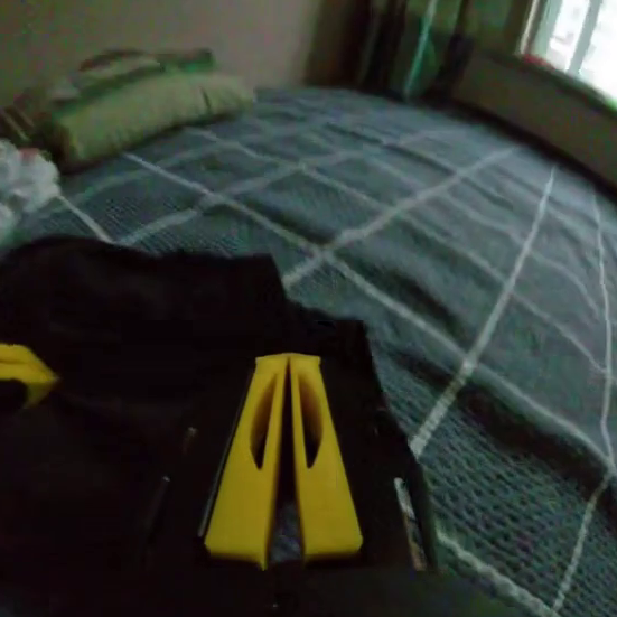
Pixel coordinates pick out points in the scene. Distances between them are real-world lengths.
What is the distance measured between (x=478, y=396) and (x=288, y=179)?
39.8cm

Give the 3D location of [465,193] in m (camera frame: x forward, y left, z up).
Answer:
(0.546, -0.293, 0.226)

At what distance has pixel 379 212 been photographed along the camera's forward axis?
0.427 metres

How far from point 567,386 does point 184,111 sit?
834mm

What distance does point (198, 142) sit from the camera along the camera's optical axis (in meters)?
0.586

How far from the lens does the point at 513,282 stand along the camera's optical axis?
37.3 cm

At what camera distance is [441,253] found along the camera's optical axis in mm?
382

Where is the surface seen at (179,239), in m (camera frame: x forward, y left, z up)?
(0.348, 0.147, 0.084)

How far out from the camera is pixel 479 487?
7.55 inches

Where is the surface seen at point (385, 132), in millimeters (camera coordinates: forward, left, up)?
(768, -201, 469)

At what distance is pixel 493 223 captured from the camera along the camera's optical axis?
1.576ft

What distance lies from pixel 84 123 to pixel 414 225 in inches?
23.93

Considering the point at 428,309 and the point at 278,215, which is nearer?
the point at 428,309

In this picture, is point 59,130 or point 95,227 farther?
point 59,130

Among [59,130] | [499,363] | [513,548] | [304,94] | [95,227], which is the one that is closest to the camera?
[513,548]

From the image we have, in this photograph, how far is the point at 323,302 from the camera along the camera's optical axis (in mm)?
297

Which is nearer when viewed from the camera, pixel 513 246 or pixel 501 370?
pixel 501 370

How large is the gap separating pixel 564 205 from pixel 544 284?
52.6cm

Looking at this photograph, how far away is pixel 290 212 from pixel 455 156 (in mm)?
577

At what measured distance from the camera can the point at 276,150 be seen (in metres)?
0.571

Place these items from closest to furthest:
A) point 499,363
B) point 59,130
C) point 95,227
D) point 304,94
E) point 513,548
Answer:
point 513,548, point 499,363, point 95,227, point 59,130, point 304,94

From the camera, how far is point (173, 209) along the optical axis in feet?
1.292

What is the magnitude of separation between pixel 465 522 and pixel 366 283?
9.24 inches
